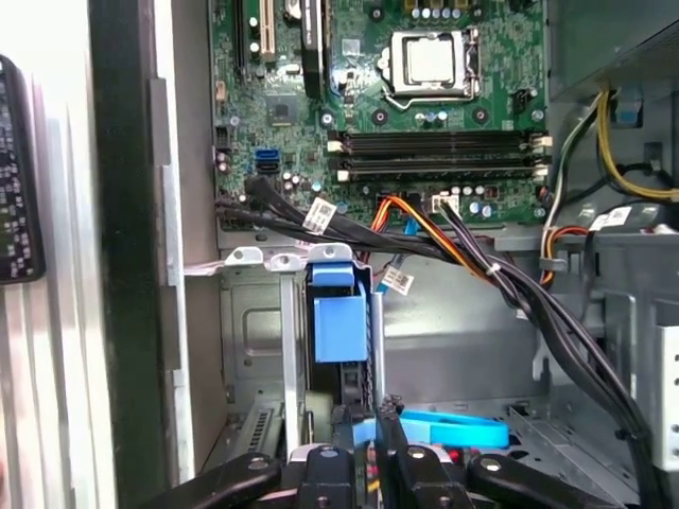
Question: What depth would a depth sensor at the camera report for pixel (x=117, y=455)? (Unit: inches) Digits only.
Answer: 5.9

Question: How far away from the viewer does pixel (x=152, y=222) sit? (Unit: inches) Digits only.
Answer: 5.8

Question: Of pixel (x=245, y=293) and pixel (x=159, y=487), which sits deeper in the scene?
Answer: pixel (x=245, y=293)

